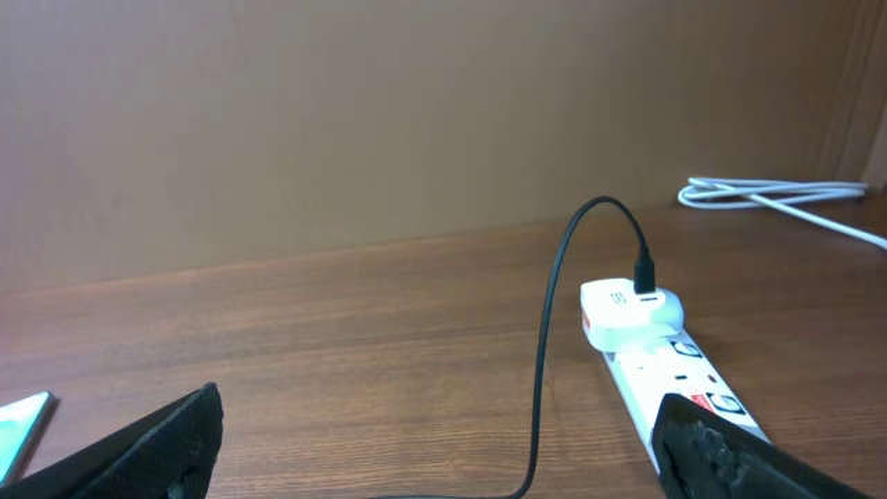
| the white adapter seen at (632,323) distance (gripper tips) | 26.7cm |
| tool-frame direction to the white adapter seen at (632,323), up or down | down |
